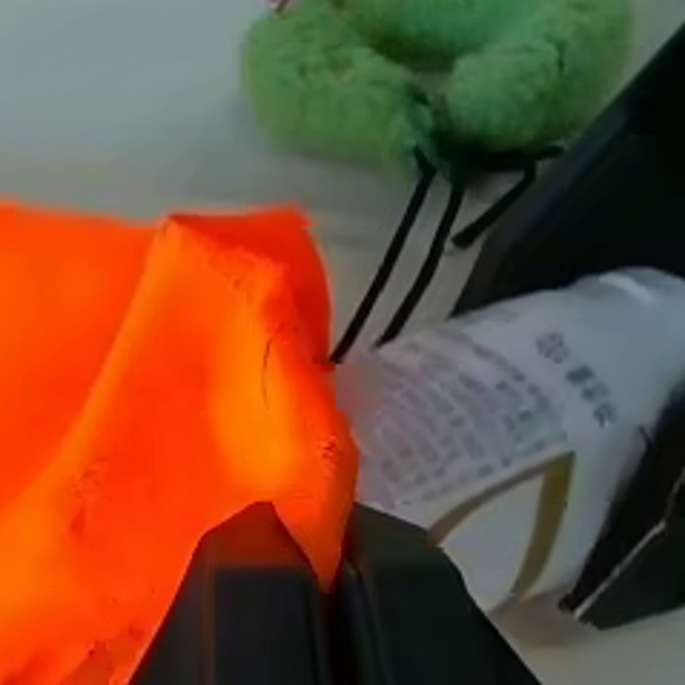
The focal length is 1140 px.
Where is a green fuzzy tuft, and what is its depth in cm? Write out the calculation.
Position in the image: (399, 61)
Opposite edges: (242, 63), (623, 63)
Apparent span = 623 - 242 = 381 px
Real span ~ 7.5 cm
Depth = focal length * real span / apparent span = 1140 * 7.5 / 381 = 22.4 cm
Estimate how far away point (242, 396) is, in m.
0.113
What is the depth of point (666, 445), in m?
0.122
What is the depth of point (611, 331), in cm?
13.5
